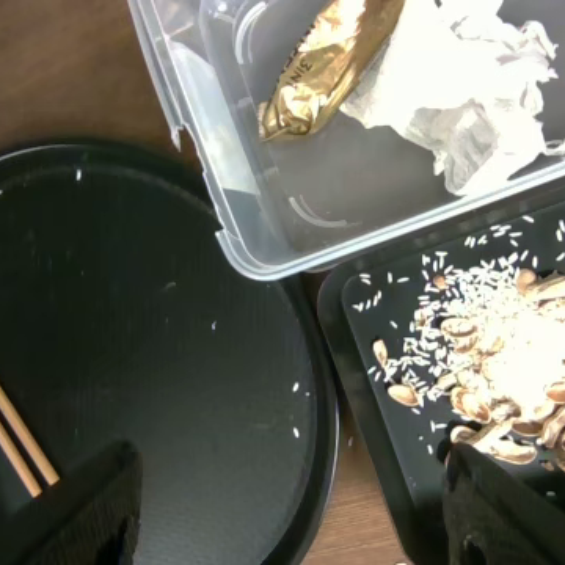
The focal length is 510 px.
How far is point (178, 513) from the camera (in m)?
0.354
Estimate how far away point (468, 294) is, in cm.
30.5
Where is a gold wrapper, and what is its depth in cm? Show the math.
Pixel: (350, 30)
Edges: (299, 46), (356, 85)
Apparent size = sqrt((356 - 299)^2 + (85 - 46)^2) = 69 px
Actual size ≈ 3.9 cm
Distance from the camera = focal length * actual size / apparent size = 510 * 3.9 / 69 = 28.8 cm
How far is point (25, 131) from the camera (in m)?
0.365
